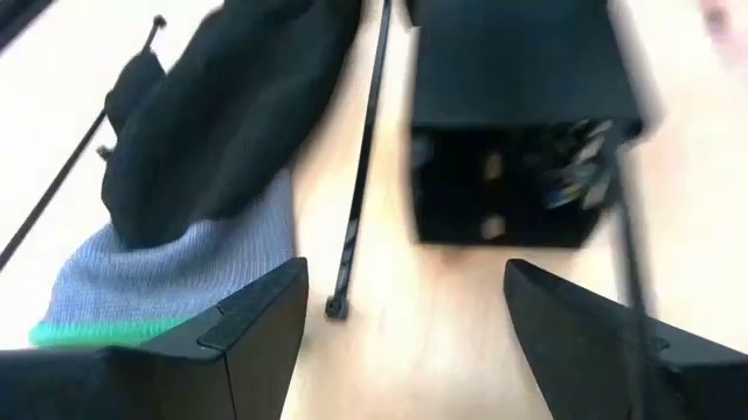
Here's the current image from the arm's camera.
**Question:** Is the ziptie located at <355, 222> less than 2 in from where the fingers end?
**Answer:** yes

